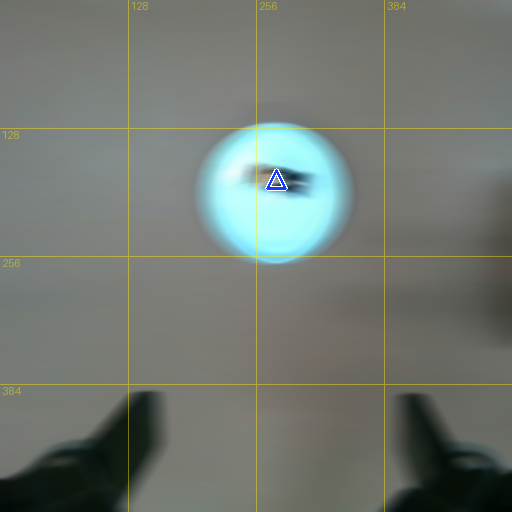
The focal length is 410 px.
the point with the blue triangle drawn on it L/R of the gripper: left
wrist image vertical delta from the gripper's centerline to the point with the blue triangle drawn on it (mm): 133 up
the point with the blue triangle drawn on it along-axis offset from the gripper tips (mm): 377
